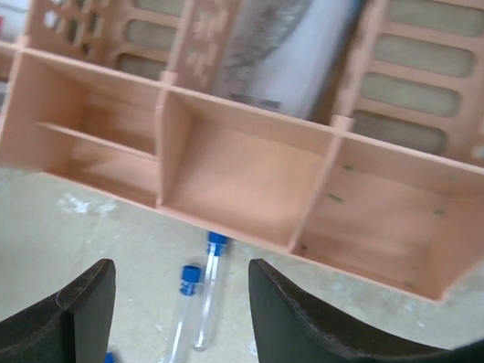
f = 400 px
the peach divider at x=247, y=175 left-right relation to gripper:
Right.
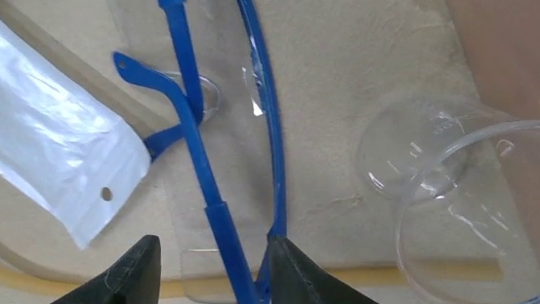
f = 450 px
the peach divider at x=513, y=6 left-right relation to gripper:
Right.
